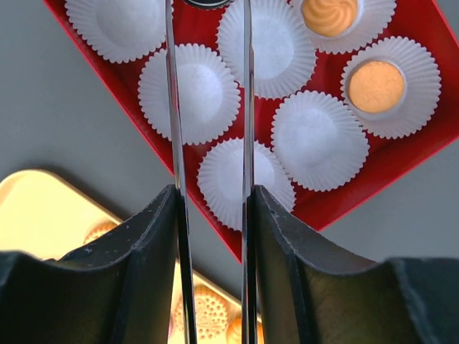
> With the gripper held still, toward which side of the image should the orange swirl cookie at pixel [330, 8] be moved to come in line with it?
left
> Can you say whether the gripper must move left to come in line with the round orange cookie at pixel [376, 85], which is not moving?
No
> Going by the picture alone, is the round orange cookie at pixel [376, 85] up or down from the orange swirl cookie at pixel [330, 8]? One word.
down
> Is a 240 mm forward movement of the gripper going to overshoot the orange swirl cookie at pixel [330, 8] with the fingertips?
Yes
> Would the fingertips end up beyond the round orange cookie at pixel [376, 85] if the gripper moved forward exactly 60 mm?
No
